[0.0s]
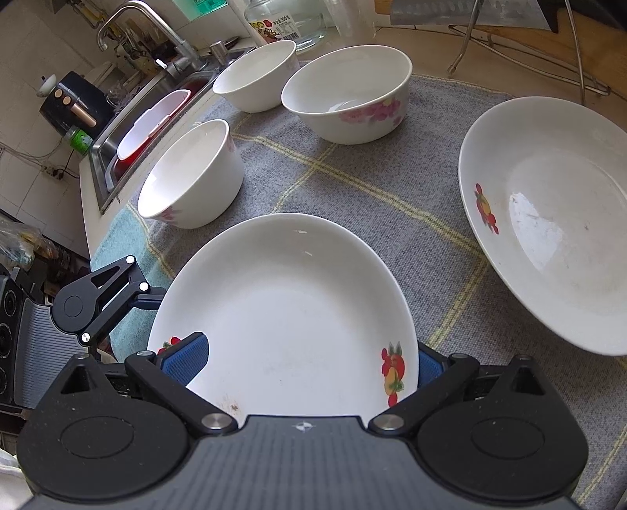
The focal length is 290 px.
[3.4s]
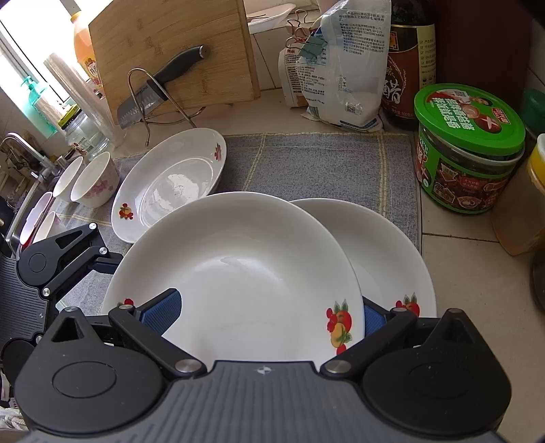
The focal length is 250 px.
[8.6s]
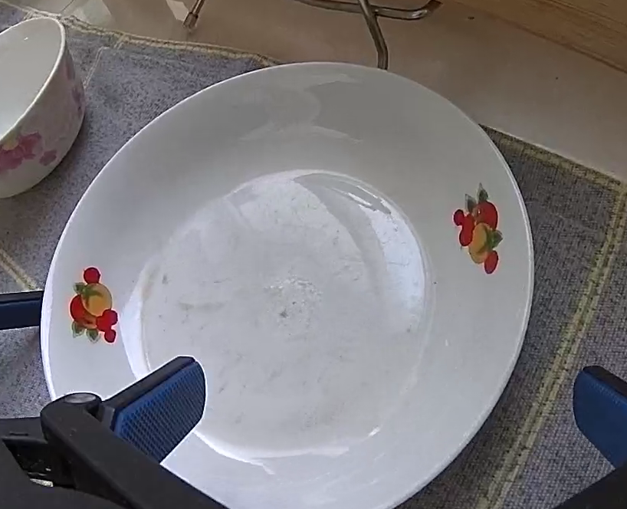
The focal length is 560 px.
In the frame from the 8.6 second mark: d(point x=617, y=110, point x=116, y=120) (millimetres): 250
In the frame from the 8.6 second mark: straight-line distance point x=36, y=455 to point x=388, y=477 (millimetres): 97
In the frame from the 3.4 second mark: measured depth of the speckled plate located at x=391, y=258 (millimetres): 162
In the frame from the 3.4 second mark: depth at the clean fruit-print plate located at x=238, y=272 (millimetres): 165
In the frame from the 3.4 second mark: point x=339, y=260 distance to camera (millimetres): 123
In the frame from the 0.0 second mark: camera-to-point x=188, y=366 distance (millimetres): 110
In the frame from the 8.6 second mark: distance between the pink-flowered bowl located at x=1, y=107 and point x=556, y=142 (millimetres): 313
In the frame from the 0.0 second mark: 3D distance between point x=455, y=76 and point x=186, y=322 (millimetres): 323
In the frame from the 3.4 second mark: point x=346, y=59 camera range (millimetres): 199
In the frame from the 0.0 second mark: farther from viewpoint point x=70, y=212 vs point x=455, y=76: point x=70, y=212
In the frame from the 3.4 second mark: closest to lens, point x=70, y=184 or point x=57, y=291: point x=57, y=291
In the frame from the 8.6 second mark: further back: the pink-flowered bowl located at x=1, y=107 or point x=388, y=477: pink-flowered bowl located at x=1, y=107
